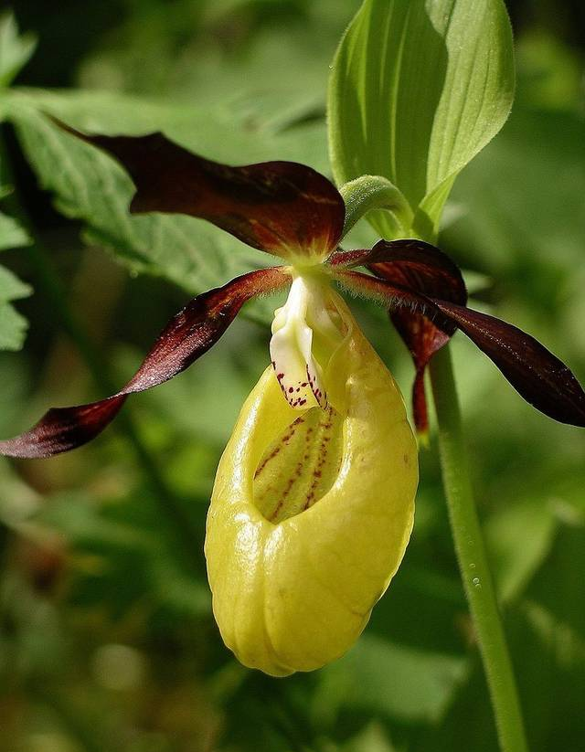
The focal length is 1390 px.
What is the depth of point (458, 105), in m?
0.137
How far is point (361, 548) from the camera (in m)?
0.132
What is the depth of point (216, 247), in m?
0.176
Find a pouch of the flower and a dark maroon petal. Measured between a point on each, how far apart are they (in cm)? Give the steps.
Pouch of the flower: at (312, 513), depth ≈ 13.3 cm
Dark maroon petal: at (231, 195), depth ≈ 13.2 cm
Offset in the image plane ≈ 3.1 cm
Depth offset = 13.3 − 13.2 = 0.1 cm
Straight-line distance = √(offset in the image plane² + depth offset²) = √(3.1² + 0.1²) = 3.1 cm
